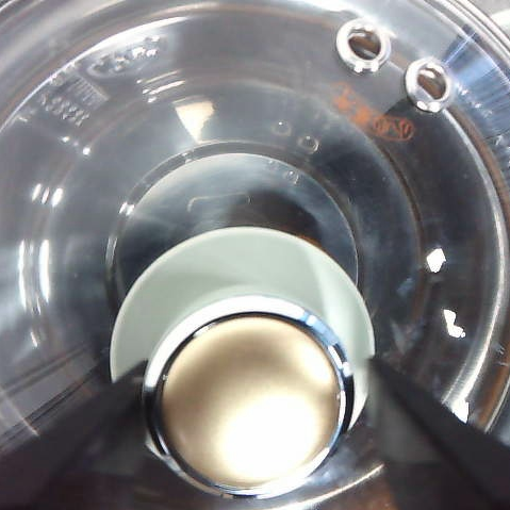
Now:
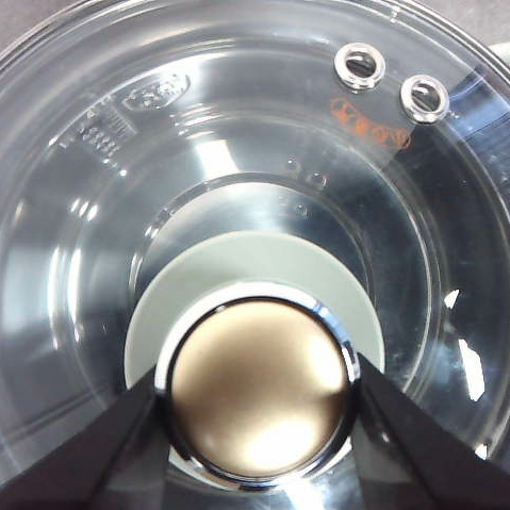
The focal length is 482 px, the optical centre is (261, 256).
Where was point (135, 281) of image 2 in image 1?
[112, 256]
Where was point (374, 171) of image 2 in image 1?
[366, 144]
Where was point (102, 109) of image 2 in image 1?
[66, 77]
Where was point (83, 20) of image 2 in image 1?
out of view
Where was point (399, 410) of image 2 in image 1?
on the gripper
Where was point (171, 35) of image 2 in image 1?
out of view
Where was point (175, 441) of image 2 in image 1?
on the gripper
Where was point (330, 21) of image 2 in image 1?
out of view
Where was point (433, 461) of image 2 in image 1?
on the gripper
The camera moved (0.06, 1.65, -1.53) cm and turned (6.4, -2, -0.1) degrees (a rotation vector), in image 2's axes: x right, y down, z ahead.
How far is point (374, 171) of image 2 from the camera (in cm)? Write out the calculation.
Same point in image 1: (366, 144)
Lens distortion: small
Without the rotation = (366, 144) rotated by (-6.4, 2, 0.1) degrees = (382, 199)
Parallax in y = 199 - 171 = 28 px
Pixels from centre = 199 - 256 = -57 px
Depth = (focal length * move down - pixels from centre * move ahead) / parallax = (482 * 1.65 - (-57) * (-1.53)) / 28 = (795.3 - 87.21) / 28 = 708.09 / 28 = 25.3 cm
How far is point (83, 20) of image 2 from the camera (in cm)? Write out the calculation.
Same point in image 1: out of view, so can't triangulate
Estimated depth ≈ 15.7 cm
